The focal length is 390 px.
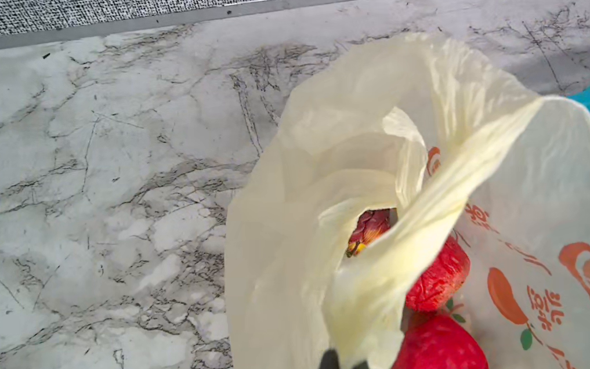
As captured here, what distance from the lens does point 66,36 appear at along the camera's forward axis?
18.72 inches

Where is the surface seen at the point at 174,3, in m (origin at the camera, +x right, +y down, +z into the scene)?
(-0.150, -0.216, 0.493)

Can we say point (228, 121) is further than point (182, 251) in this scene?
Yes

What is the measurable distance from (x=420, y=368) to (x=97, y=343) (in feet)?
0.87

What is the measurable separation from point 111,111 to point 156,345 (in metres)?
0.23

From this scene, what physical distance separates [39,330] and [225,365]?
16.0 cm

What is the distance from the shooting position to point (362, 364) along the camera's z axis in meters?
0.09

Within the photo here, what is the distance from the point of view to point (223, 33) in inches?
18.33

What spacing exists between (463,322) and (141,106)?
1.217ft

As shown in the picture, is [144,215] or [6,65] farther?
[6,65]

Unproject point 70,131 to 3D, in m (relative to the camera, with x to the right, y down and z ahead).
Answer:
(-0.231, -0.054, 0.428)

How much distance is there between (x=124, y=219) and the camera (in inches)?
15.50

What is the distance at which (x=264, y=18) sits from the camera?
0.47m

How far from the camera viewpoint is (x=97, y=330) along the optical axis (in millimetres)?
362

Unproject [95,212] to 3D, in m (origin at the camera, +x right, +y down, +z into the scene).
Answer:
(-0.188, 0.023, 0.397)

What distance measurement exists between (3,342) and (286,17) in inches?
16.00

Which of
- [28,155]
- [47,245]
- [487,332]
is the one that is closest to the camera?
[487,332]

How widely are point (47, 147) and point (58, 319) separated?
16.2 cm

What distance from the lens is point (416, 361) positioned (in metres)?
0.28

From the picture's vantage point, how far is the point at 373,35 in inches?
18.09

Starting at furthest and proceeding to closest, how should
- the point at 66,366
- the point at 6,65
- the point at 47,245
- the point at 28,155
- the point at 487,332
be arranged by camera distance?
the point at 6,65 > the point at 28,155 > the point at 47,245 > the point at 66,366 > the point at 487,332

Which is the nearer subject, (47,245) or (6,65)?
(47,245)

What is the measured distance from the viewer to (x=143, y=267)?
0.38 metres
